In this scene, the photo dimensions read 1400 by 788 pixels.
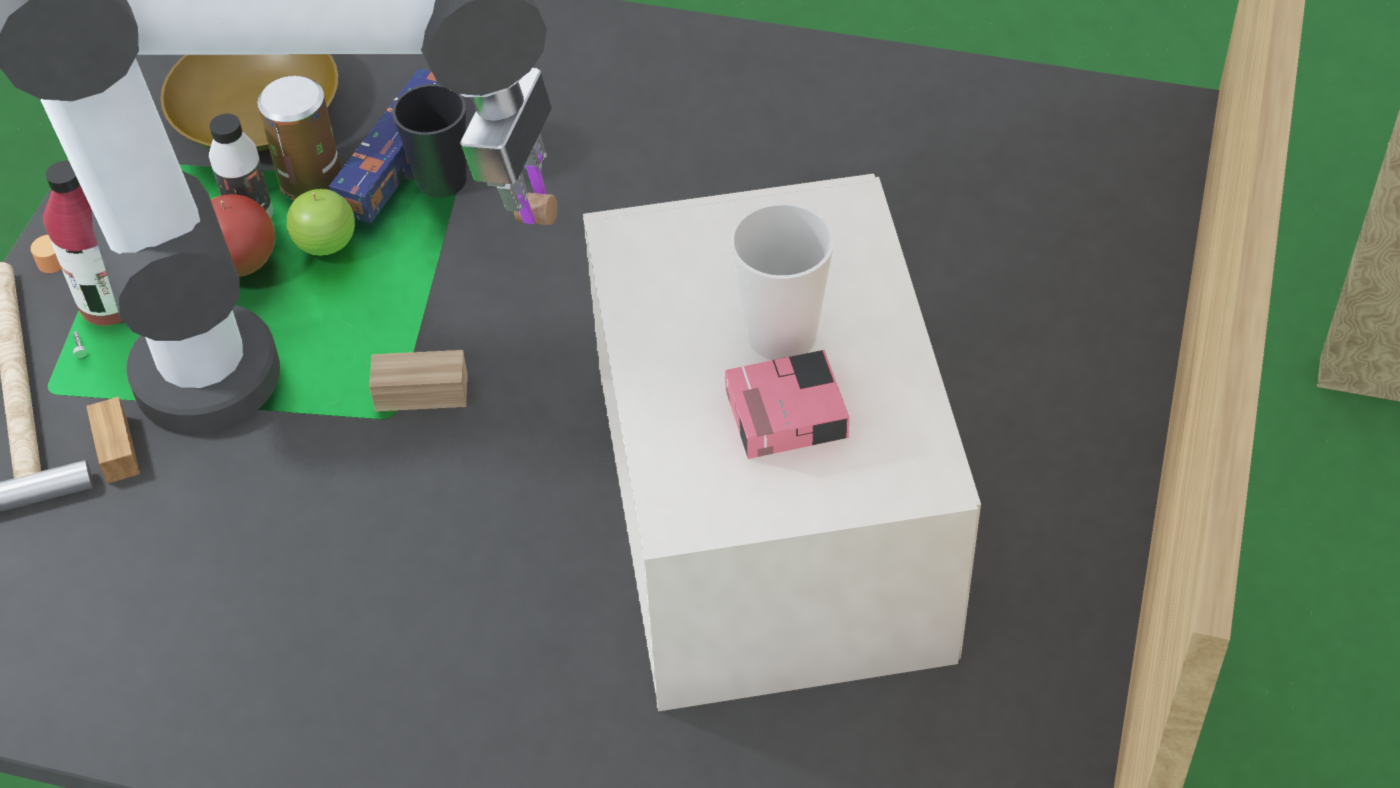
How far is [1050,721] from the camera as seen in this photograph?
1.698 metres

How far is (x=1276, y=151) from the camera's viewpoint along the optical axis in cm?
134.0

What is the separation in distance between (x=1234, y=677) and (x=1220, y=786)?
16.5 centimetres

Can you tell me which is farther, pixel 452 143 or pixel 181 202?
pixel 452 143

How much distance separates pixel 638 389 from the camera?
1647 mm

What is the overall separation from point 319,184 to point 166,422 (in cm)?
32.0

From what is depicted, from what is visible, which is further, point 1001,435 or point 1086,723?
point 1001,435

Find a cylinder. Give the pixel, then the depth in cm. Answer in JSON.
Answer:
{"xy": [541, 208], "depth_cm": 195.0}

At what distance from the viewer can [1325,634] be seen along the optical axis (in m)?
2.715

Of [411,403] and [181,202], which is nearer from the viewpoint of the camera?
[181,202]

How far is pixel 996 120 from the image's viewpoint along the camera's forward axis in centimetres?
215.6

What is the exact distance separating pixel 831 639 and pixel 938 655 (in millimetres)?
107

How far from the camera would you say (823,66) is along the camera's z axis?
2.218 metres

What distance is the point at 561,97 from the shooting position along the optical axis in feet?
7.215

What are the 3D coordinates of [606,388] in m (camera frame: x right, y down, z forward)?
(-0.089, -0.005, 1.929)

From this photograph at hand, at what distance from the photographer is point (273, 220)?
2094 mm

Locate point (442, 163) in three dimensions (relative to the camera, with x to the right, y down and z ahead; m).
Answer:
(-0.261, -0.234, 2.063)

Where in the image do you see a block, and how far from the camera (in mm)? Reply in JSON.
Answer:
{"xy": [418, 380], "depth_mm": 1905}

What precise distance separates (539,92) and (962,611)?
0.626 m
